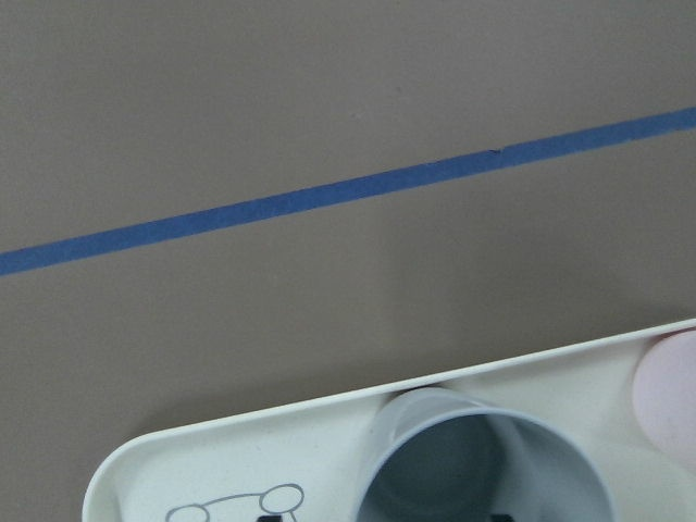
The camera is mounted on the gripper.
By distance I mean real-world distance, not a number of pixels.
From pixel (497, 380) to pixel (40, 505) it is 20.7 centimetres.
A straight line from pixel (40, 427) to pixel (302, 196) would be 15.4 centimetres long.
Judging by eye, pixel (278, 500) is 22.0 centimetres from the camera.
Pixel (40, 505) sits 21.8 centimetres from the camera.
Pixel (302, 196) appears at a camera distance of 23.1 centimetres.
The depth of pixel (404, 400) is 21.8 centimetres.
Measured in 3D, the distance from pixel (173, 406) to pixel (278, 500) is 6.2 centimetres.
The estimated depth of pixel (173, 406) from the camera is 22.3 centimetres.
